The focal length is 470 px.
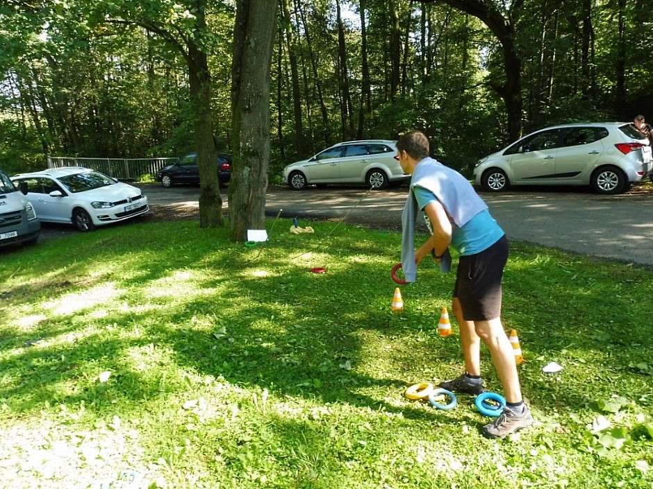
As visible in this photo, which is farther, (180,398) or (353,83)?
(353,83)

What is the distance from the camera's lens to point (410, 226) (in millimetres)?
3014

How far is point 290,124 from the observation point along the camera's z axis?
1047 inches

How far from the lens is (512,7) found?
15406 millimetres

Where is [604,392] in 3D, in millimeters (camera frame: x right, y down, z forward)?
(1970, 1048, 3312)

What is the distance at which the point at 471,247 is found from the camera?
2.83 m

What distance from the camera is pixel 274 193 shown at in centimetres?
1647

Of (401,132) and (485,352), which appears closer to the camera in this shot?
(485,352)

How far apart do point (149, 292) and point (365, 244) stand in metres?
3.53

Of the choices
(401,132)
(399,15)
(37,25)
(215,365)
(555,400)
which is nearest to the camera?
(555,400)

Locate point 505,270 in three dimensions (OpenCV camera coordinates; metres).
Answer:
(2.32, 0.34, 6.07)

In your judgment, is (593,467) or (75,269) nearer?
(593,467)

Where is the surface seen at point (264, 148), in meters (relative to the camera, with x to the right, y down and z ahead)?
(-1.03, -1.59, 7.78)

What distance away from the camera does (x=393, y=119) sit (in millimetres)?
17625

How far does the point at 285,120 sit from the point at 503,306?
23.2 meters

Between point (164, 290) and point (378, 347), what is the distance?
3132 millimetres

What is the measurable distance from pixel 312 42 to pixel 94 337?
74.3 feet

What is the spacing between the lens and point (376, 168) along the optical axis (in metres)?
15.2

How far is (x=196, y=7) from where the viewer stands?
27.8 feet

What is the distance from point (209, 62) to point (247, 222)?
46.1ft

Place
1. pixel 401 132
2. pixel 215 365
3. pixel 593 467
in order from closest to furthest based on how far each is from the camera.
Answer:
pixel 593 467 → pixel 215 365 → pixel 401 132

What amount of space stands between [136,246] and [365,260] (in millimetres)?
4647

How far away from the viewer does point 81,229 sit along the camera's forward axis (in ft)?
40.3
